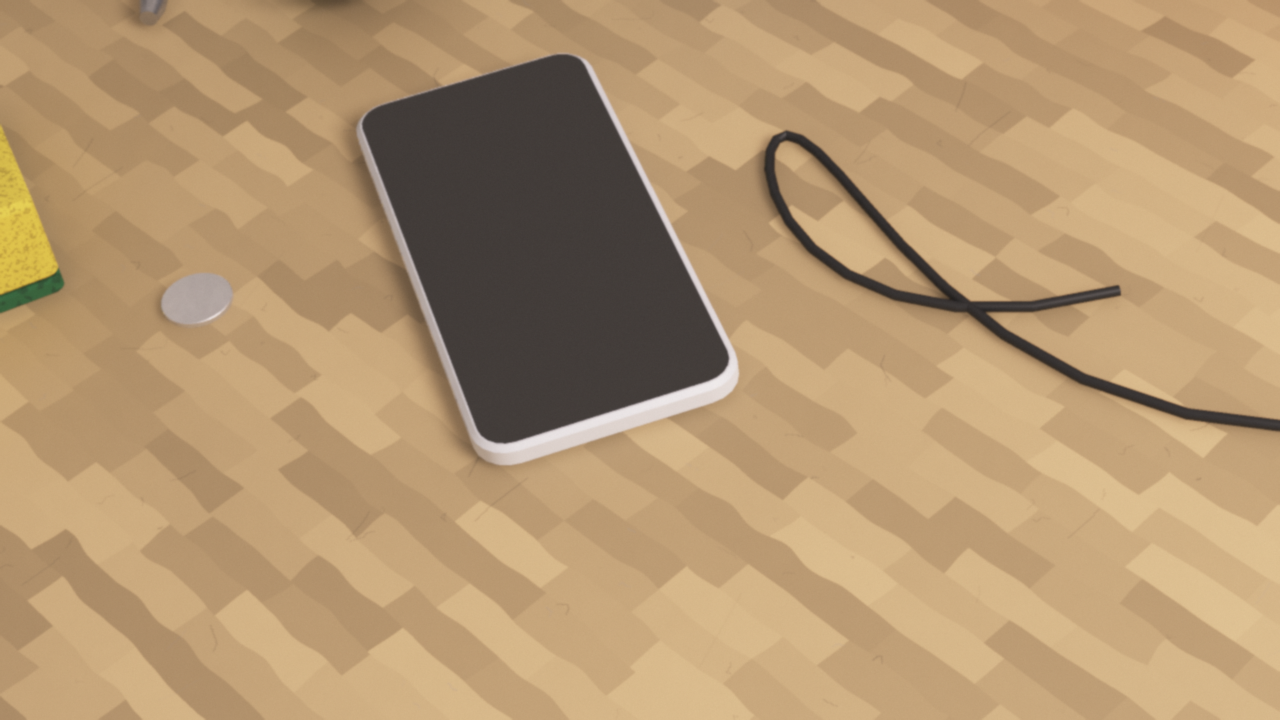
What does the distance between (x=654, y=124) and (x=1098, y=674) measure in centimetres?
24.6

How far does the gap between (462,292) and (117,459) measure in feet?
0.355

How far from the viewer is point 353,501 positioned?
675 millimetres

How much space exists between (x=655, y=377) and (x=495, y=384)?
0.045 m

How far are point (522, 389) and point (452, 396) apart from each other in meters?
0.024

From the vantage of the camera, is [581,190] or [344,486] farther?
[581,190]

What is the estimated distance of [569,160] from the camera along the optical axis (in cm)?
75.0

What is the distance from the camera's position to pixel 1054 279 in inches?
27.69

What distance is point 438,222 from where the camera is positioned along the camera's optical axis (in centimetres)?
73.7

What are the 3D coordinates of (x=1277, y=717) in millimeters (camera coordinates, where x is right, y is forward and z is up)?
(152, 593, -85)

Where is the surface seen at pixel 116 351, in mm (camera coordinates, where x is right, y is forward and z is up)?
(-153, 727, 2)

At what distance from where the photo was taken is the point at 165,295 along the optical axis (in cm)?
73.8

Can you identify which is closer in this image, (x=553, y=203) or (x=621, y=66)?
(x=553, y=203)

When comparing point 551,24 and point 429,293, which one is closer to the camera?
point 429,293

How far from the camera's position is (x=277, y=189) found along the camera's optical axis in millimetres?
769

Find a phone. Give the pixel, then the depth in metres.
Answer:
[542,260], 0.721 metres

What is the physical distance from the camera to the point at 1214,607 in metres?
0.618

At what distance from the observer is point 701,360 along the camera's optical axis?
686 millimetres
